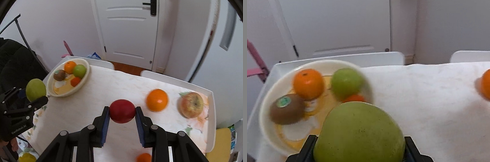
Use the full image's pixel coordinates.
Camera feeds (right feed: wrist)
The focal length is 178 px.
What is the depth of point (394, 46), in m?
1.320
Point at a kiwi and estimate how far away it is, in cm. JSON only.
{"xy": [287, 110], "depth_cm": 25.7}
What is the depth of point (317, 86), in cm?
29.4
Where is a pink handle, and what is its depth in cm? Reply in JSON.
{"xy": [257, 57], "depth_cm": 44.0}
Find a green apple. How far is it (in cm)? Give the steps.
Location: (347, 83)
Edge pixels: (330, 90), (362, 74)
Apparent size = √((362 − 330)² + (90 − 74)²) = 36 px
Actual size ≈ 6.0 cm
Depth = focal length × actual size / apparent size = 178 × 6.0 / 36 = 29.7 cm
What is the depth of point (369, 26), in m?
1.188
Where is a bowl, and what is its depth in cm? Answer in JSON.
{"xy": [267, 102], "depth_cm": 28.1}
